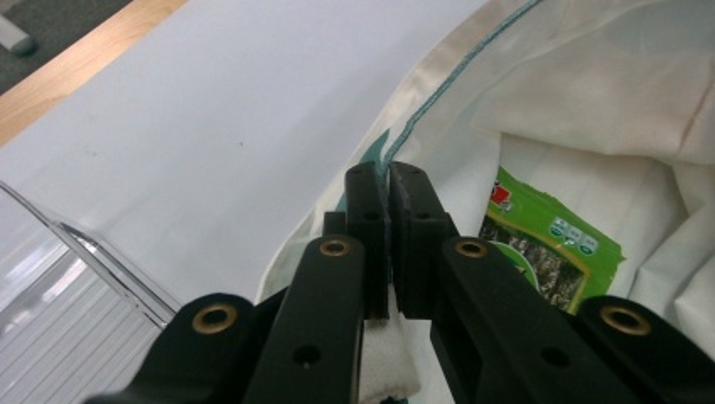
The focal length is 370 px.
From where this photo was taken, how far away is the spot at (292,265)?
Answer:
0.22 metres
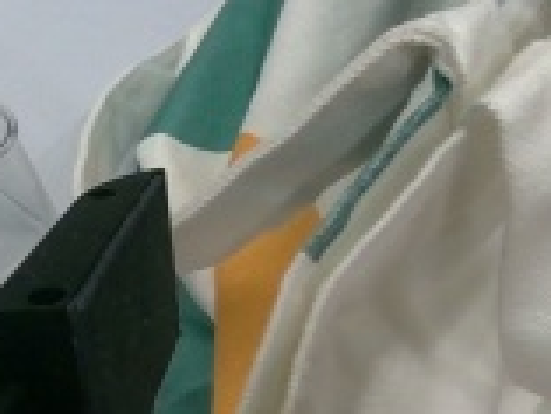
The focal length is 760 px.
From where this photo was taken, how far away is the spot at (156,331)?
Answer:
0.10 metres
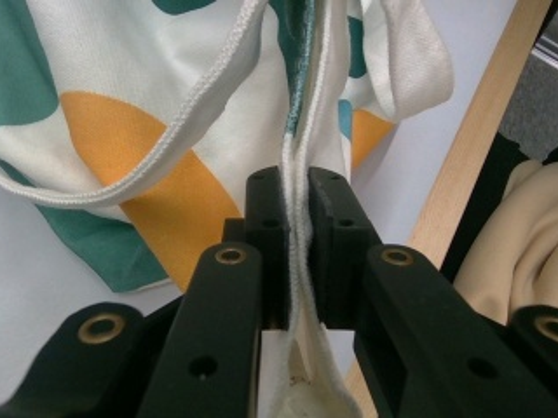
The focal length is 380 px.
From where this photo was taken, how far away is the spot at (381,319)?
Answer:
0.07 metres
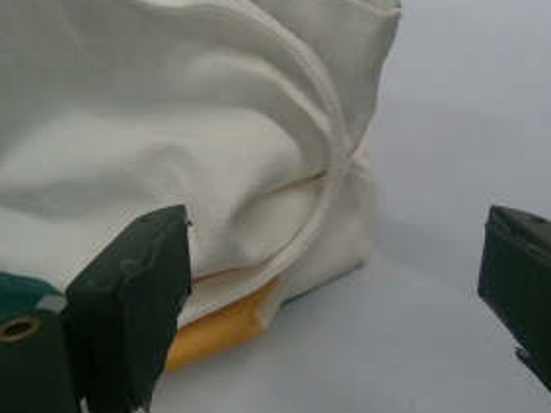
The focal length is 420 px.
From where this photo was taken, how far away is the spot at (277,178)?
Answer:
0.16 metres
